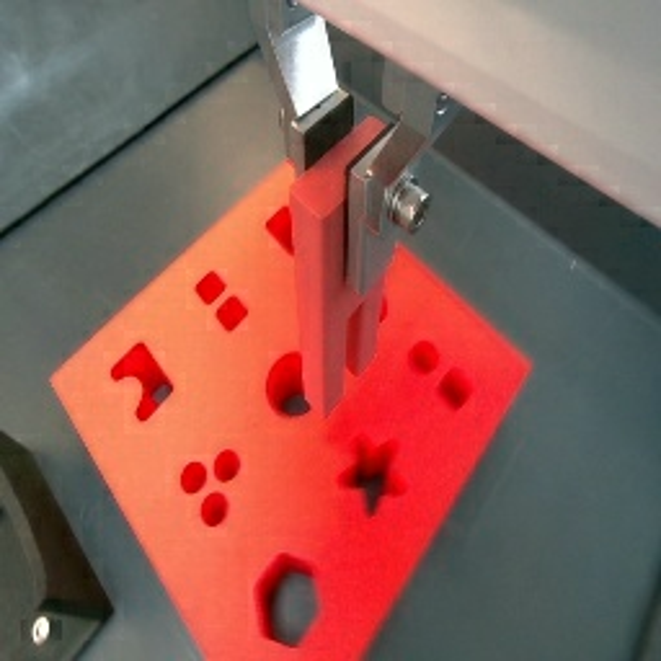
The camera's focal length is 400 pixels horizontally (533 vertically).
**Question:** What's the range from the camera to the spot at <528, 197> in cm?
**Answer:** It's 37.4 centimetres away.

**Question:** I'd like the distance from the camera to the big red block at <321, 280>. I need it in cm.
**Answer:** It's 13.3 centimetres away.

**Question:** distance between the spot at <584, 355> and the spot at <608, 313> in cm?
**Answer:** Roughly 4.3 centimetres.

